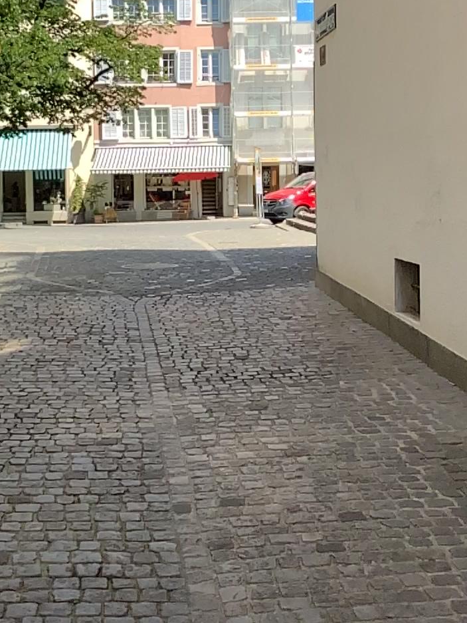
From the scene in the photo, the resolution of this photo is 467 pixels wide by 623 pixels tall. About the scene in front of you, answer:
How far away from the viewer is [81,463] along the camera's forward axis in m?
4.75

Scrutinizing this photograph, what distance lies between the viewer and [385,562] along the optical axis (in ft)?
12.1

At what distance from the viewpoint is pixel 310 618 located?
330 cm

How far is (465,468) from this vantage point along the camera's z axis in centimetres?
460
